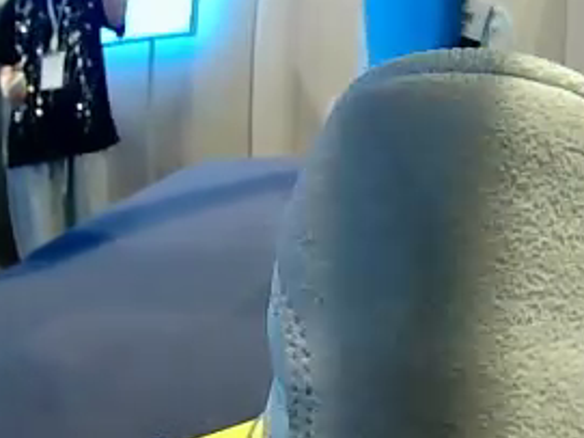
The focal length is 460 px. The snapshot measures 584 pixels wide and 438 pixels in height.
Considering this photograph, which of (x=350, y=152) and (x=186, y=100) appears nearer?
(x=350, y=152)

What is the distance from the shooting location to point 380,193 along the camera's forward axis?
69 mm

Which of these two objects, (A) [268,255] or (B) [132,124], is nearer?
(A) [268,255]

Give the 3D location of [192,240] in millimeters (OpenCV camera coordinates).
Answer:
(-95, 19, 422)

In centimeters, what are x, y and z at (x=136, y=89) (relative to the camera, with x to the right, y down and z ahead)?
(-75.3, -58.7, 197.8)

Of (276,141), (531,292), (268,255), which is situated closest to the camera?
(531,292)

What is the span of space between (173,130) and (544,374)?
211.0 centimetres

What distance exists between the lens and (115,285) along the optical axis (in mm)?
322

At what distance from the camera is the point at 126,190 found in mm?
2086

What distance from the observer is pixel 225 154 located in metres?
2.072

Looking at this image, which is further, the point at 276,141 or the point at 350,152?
the point at 276,141

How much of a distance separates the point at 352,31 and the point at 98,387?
67.15 inches

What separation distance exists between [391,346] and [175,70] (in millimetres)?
2103

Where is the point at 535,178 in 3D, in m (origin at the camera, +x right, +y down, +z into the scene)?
(0.036, -0.007, 0.061)

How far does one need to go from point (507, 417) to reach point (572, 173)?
0.128ft

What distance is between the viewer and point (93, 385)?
0.666 ft

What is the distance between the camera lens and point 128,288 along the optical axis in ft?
1.040

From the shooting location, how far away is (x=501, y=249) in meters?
0.060

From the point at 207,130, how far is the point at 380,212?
205.7 cm

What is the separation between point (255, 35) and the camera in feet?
6.454

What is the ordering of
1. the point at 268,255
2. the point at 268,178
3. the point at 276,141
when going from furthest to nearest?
the point at 276,141
the point at 268,178
the point at 268,255

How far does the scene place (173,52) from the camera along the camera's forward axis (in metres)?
1.945

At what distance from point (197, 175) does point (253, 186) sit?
158 mm
